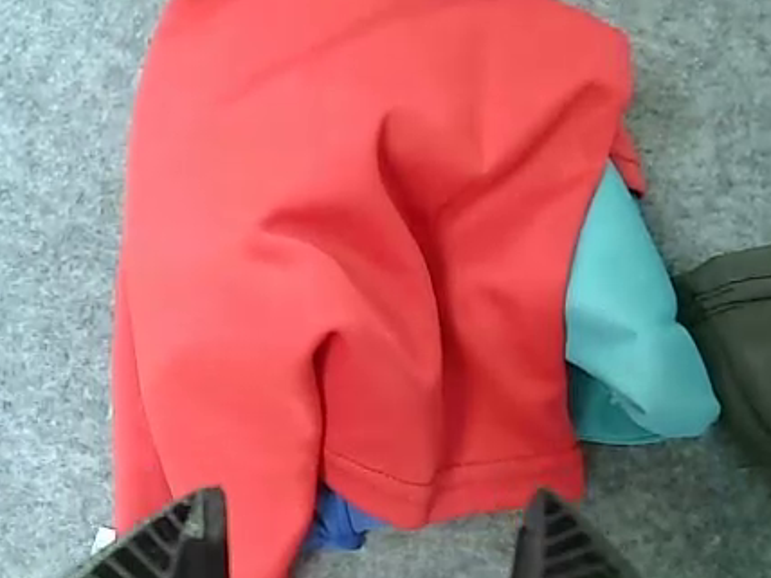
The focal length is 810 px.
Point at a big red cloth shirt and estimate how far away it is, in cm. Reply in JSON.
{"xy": [368, 209], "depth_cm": 21.2}
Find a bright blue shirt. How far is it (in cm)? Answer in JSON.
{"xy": [341, 521], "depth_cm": 26.9}
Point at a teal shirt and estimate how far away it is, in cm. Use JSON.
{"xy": [629, 337], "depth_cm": 22.8}
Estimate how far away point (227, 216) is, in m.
0.219
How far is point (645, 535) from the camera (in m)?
0.271
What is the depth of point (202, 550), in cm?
11.9
